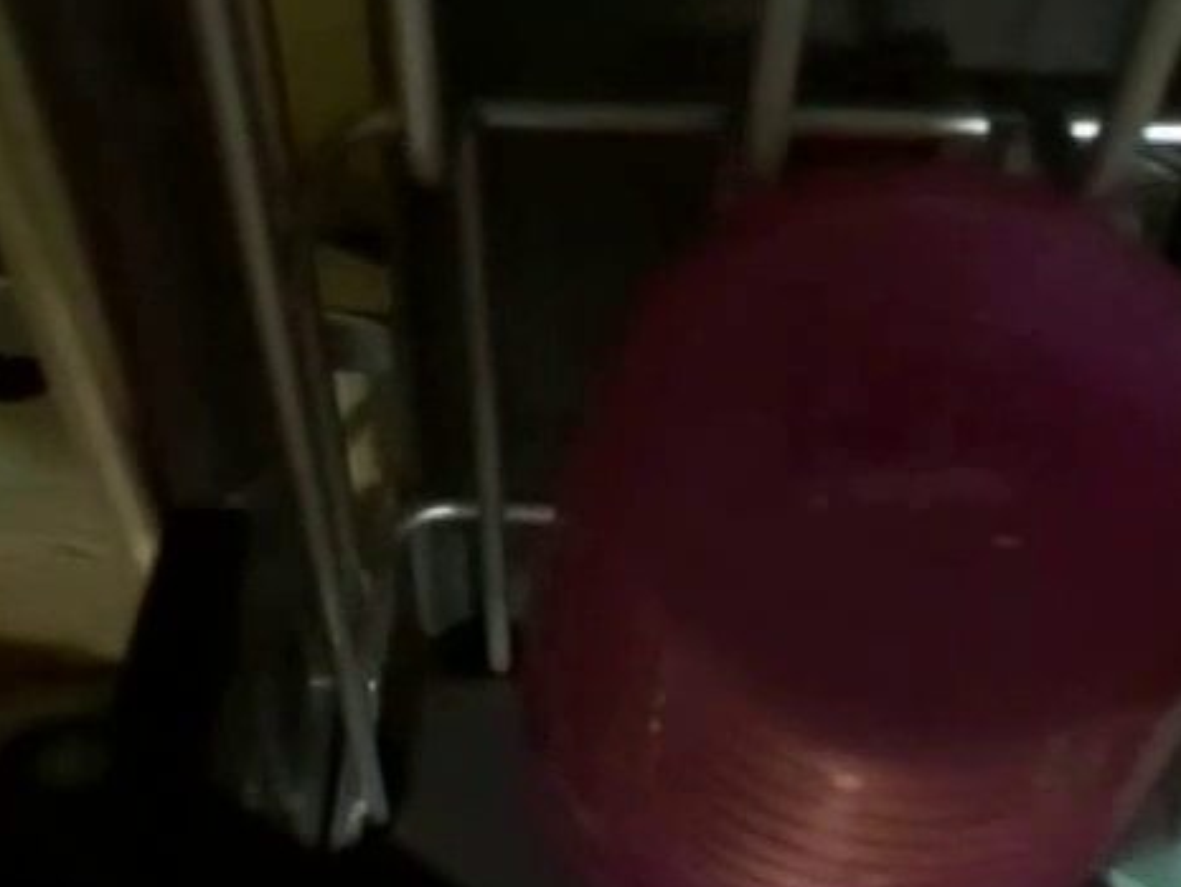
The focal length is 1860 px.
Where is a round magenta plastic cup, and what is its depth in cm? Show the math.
Pixel: (918, 509)
Endpoints: (598, 390), (1162, 762)
Size in the image = sqrt((1162 - 598)**2 + (762 - 390)**2) = 676 px
Real size ~ 5.8 cm
Distance from the camera = focal length * real size / size in the image = 1860 * 5.8 / 676 = 16.0 cm
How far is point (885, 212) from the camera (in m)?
0.165
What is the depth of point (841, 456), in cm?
16.0
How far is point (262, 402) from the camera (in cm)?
19.6
